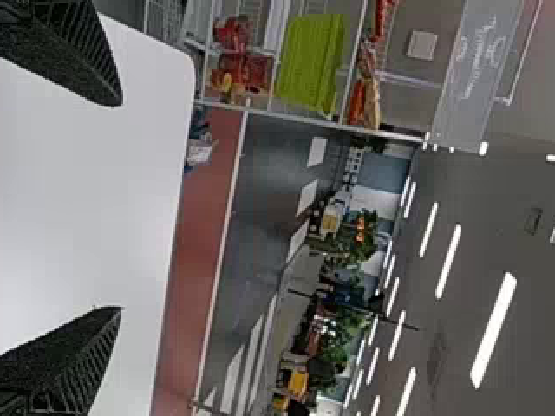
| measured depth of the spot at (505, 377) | 350 cm. |
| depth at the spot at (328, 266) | 1052 cm. |
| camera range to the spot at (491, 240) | 467 cm. |
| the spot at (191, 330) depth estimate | 312 cm. |
